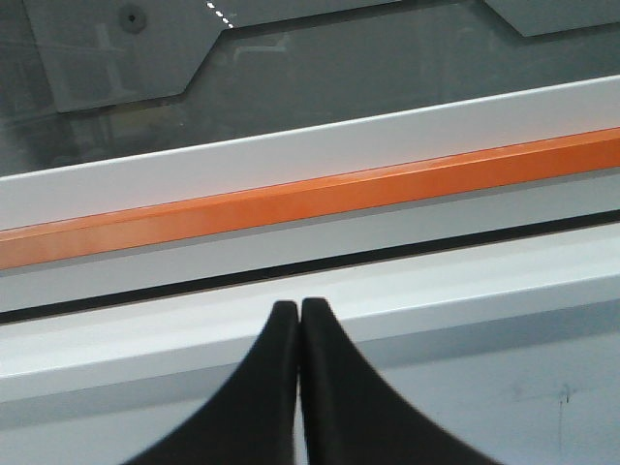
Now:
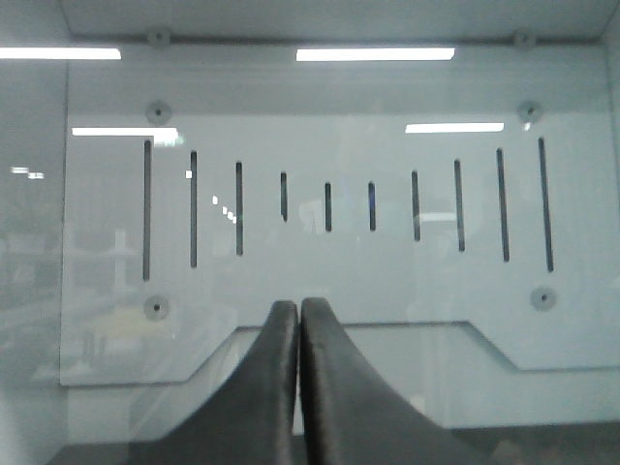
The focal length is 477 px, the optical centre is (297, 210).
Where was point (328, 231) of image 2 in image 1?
out of view
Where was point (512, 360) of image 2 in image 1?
[518, 29]
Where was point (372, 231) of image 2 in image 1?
out of view
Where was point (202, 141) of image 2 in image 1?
out of view
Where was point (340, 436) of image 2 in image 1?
on the gripper
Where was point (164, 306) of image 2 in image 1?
[139, 16]
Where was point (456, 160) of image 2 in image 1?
out of view
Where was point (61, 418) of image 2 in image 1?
[68, 145]
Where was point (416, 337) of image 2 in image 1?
[415, 18]
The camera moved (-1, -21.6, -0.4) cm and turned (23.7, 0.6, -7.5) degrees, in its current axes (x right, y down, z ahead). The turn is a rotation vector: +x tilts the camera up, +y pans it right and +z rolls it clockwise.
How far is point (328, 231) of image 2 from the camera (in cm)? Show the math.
In image 1: out of view, so can't triangulate
Estimated depth ≈ 106.1 cm
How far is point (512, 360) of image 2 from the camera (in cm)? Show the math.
In image 1: (518, 29)
Lens distortion: small
With the camera's turn undone = (518, 29) rotated by (-23.7, -0.6, 7.5) degrees = (508, 262)
Parallax in y = 262 − 360 = -98 px
Pixels from centre = 262 − 210 = 52 px
Depth = (focal length × move down − pixels from centre × move ahead) / parallax = (477 × (-21.6) − 52 × (-0.4)) / (-98) = (-10303.2 − (-20.8)) / (-98) = -10282.4 / (-98) = 104.9 cm
